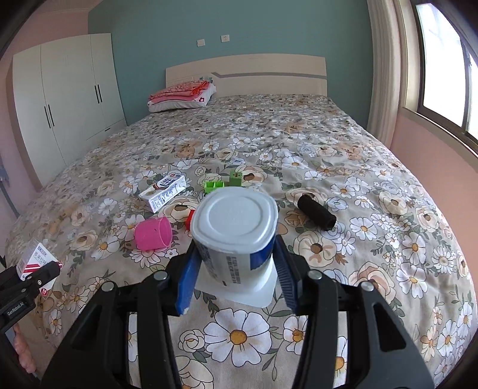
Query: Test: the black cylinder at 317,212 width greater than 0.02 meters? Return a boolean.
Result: true
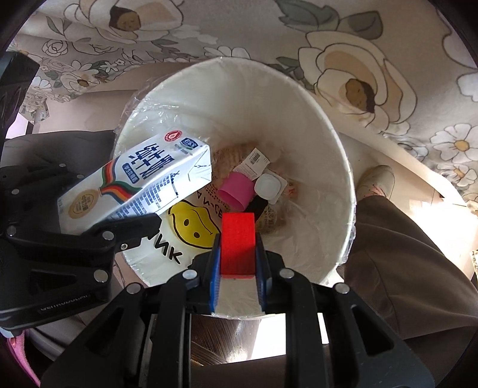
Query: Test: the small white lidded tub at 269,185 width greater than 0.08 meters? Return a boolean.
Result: false
